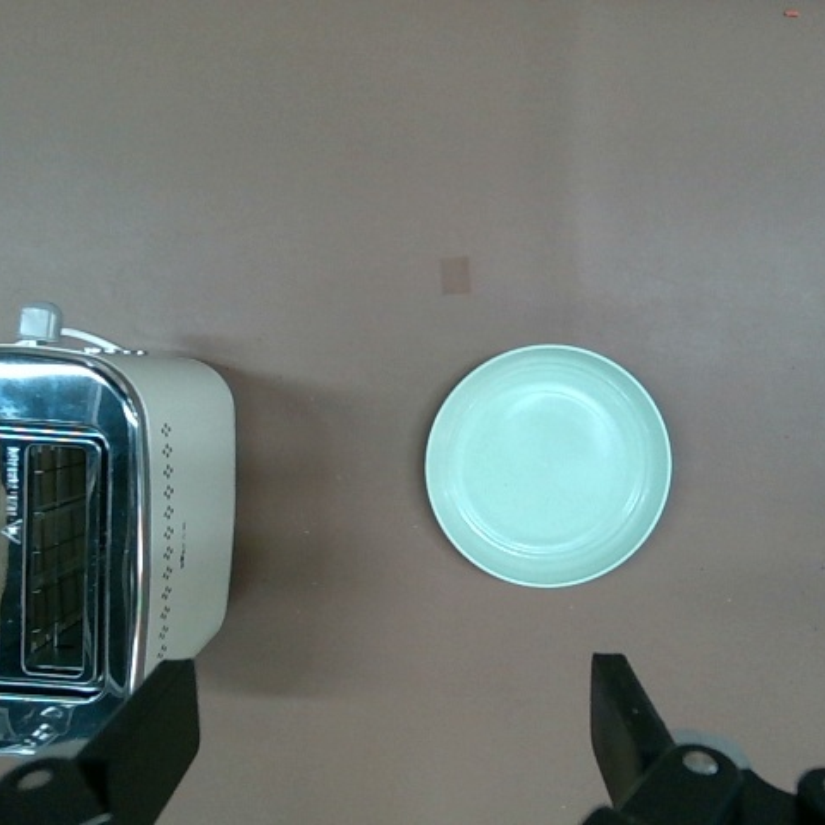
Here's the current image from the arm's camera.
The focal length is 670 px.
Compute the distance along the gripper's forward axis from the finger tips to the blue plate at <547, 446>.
About 39.2 cm, forward only.
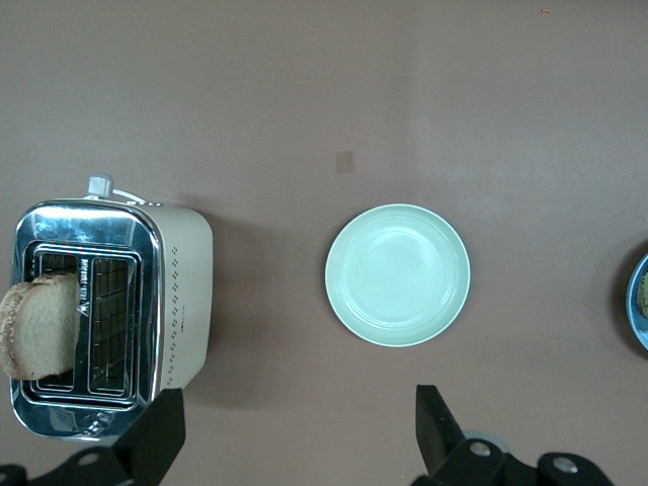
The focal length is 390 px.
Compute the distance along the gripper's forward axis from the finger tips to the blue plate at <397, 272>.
About 39.1 cm, forward only.
